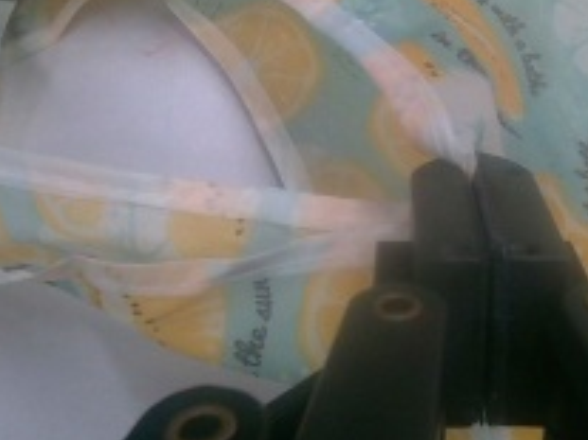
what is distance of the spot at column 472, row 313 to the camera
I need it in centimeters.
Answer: ~8 centimeters
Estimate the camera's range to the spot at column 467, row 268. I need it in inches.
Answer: ~3 inches
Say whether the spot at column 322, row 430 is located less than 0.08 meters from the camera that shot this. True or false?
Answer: true
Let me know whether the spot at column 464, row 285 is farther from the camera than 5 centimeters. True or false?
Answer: true
